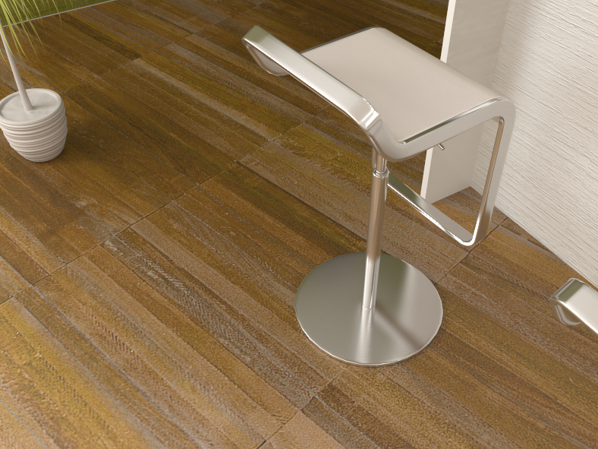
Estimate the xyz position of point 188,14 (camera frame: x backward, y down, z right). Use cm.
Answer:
(-329, -101, -53)

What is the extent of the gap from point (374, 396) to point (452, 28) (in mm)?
996

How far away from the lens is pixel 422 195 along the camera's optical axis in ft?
7.29

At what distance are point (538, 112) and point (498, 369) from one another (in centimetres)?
74

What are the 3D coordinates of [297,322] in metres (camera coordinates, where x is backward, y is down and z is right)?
(-1.88, 0.27, 0.00)

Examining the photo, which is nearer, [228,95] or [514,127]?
[514,127]

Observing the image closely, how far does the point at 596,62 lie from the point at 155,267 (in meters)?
1.35

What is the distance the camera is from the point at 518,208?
7.02 feet

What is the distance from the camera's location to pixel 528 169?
2037 mm

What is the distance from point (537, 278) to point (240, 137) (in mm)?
1187

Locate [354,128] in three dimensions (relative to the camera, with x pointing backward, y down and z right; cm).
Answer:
(-258, -37, 21)

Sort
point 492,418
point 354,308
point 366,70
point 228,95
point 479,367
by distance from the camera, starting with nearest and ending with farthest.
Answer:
1. point 366,70
2. point 492,418
3. point 479,367
4. point 354,308
5. point 228,95

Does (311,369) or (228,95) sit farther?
(228,95)

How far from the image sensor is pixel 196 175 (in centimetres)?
238

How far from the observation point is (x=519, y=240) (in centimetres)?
211

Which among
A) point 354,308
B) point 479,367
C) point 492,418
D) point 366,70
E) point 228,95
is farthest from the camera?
point 228,95

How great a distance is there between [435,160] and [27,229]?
132 centimetres

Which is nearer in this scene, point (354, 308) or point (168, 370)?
point (168, 370)

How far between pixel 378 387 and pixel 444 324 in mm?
290

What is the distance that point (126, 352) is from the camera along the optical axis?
1.81 metres

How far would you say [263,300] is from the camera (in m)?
1.94

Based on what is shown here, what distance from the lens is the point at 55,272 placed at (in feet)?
6.68

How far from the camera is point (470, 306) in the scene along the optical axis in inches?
75.4
